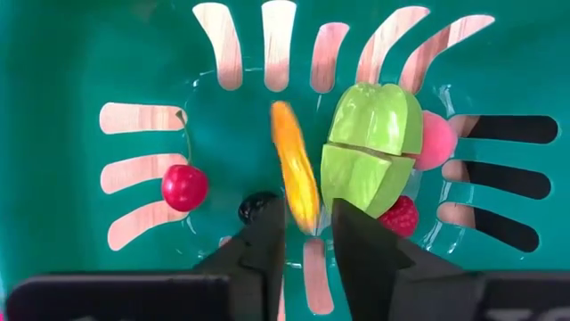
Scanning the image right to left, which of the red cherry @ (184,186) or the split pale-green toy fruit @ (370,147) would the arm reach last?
the red cherry
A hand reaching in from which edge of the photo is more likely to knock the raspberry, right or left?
right
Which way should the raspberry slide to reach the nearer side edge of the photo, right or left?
right
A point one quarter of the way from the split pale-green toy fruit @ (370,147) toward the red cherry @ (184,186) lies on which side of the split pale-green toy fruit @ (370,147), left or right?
left
